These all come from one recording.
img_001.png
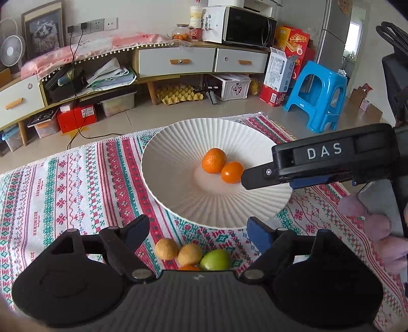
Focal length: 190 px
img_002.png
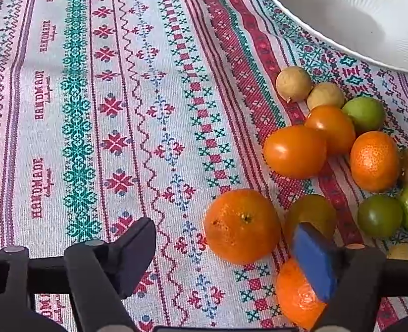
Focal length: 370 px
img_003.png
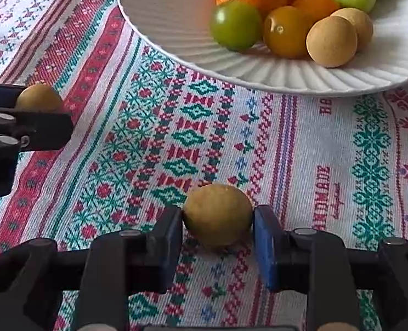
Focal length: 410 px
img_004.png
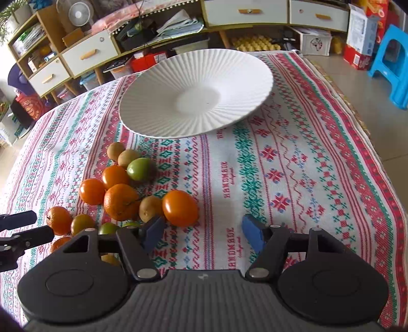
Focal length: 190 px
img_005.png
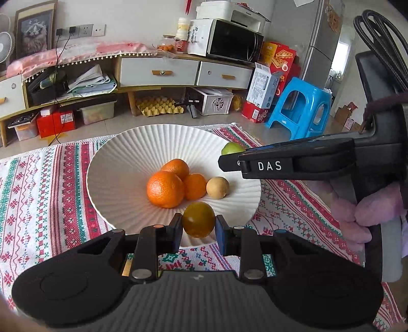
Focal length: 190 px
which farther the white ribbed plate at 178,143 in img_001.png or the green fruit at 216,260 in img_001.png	white ribbed plate
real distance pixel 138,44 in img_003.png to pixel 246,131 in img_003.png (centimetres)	9.3
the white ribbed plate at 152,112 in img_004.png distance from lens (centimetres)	24.3
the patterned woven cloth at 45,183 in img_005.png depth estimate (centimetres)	20.1
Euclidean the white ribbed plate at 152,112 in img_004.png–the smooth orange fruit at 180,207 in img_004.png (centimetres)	14.7
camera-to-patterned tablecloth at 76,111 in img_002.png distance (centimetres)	23.1
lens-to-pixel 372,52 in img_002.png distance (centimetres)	29.4
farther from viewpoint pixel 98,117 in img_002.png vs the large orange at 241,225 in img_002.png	pixel 98,117 in img_002.png
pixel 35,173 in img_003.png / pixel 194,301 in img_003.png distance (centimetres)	10.1
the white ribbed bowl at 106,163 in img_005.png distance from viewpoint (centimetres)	22.1
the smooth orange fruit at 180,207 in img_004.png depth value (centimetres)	16.0
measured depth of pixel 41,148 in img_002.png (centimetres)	21.3
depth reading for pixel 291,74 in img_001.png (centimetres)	116.4
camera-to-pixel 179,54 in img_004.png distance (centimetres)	28.7
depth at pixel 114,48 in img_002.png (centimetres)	26.7
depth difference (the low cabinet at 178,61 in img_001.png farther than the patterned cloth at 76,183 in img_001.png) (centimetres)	69.7
